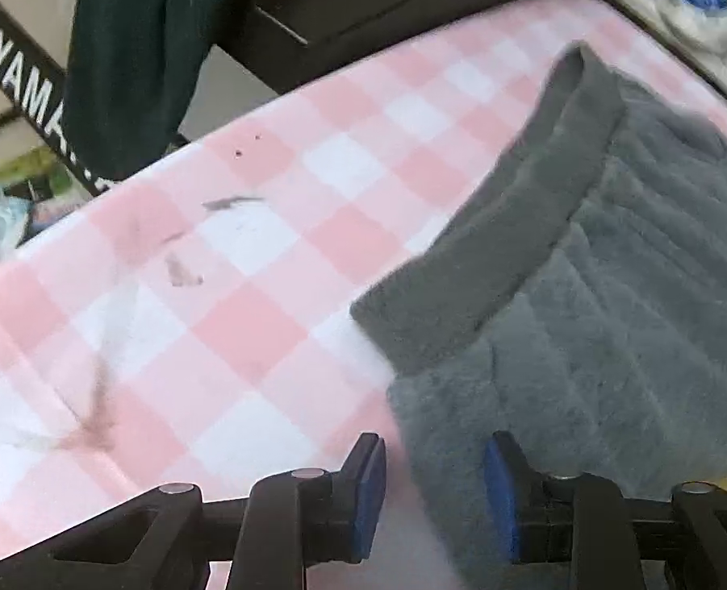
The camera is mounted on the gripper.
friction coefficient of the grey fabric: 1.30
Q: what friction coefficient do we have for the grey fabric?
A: 1.30
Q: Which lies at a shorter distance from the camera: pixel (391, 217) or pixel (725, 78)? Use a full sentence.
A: Looking at pixel (391, 217) and pixel (725, 78), the camera sits closer to pixel (391, 217).
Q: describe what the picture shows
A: A dark two-fingered gripper is over a table with a pink and white checked cover, next to a grey piece of clothing.
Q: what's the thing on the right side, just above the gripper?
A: a grey garment with a wide waistband
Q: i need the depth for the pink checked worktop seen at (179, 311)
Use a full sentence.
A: Relative to the camera, the pink checked worktop seen at (179, 311) sits at a depth of 17.2 cm.
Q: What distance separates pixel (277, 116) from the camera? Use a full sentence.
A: From the viewpoint of this photo, pixel (277, 116) is 22.6 cm away.
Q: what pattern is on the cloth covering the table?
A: pink and white checks
